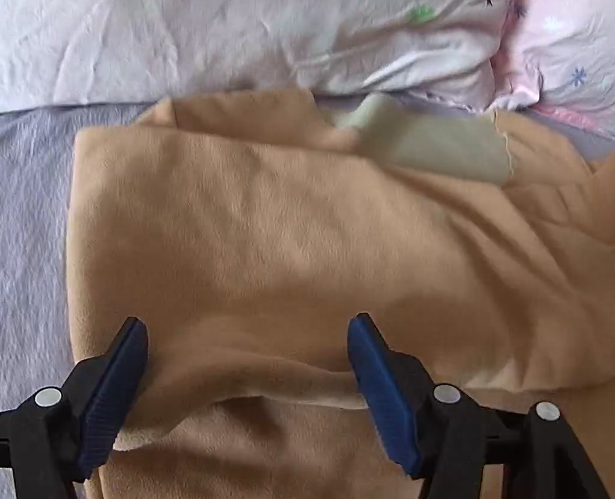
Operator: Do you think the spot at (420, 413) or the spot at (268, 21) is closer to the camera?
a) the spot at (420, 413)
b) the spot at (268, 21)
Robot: a)
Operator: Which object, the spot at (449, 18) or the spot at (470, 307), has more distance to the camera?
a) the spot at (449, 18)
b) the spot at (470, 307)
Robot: a)
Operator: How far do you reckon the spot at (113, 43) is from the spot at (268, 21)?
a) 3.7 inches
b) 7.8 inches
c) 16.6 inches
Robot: a)
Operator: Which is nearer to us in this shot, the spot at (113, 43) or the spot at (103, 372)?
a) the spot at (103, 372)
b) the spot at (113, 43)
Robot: a)
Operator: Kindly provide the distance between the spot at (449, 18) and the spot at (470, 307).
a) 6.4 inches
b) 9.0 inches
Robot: b)
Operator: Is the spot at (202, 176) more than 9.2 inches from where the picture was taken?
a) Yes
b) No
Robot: b)
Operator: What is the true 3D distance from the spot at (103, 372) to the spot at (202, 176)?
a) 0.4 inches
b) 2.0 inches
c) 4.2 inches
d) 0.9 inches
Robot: c)
